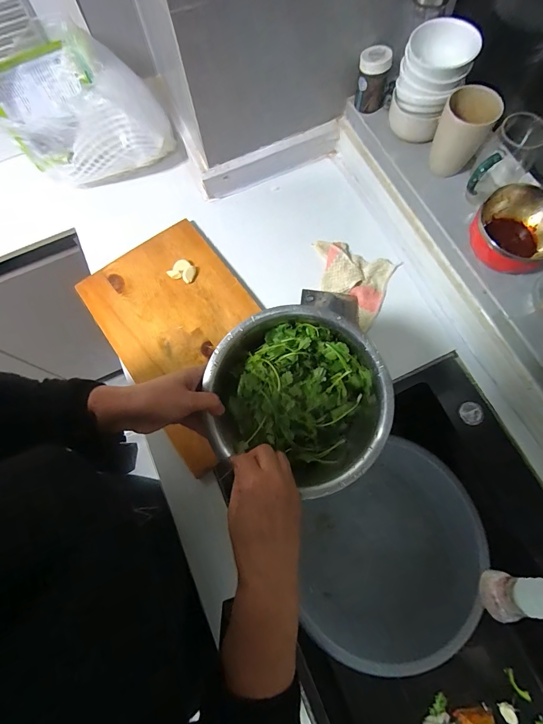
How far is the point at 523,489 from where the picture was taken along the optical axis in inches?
27.04

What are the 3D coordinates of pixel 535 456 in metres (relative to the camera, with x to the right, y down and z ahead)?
(0.404, 0.144, 0.542)

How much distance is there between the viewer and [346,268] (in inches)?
24.89

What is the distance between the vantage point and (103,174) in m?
0.692

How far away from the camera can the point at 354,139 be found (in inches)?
26.76

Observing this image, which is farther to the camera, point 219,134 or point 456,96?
point 219,134

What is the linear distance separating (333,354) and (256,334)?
0.324 ft

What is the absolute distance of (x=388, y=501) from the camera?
689 millimetres

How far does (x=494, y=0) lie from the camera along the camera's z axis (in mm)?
532

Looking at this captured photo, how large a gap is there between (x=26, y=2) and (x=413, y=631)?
1249 mm

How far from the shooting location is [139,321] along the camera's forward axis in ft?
2.037

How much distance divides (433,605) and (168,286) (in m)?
0.745

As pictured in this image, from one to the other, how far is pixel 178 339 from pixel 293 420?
0.269 meters

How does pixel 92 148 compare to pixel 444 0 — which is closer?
pixel 444 0

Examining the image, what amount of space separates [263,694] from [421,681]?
0.567m

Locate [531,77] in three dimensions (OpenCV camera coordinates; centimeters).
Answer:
(39.6, -43.4, 54.1)

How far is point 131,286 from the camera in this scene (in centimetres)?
64.1

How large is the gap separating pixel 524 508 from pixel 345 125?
801 millimetres

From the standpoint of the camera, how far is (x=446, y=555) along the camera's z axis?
2.154ft

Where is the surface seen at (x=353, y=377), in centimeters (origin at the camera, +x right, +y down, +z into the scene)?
(10.1, 1.9, 43.4)

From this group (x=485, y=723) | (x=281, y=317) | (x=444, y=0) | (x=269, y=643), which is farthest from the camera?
(x=485, y=723)

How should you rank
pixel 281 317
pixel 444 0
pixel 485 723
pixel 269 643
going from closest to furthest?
pixel 269 643, pixel 281 317, pixel 444 0, pixel 485 723

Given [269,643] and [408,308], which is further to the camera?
[408,308]
